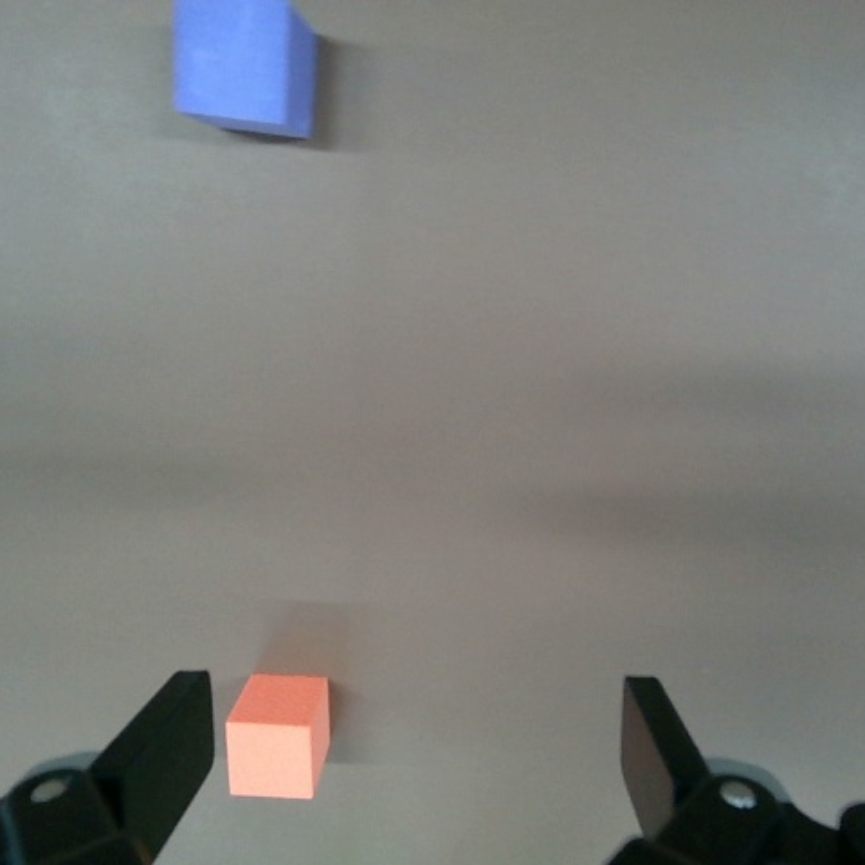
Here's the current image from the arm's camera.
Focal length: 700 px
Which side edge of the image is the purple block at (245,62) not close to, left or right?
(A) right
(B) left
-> A
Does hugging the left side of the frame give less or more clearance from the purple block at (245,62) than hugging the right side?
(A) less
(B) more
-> A
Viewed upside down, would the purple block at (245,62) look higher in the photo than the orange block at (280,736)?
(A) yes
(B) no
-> B
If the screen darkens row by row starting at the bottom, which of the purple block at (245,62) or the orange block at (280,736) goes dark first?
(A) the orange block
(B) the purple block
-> A
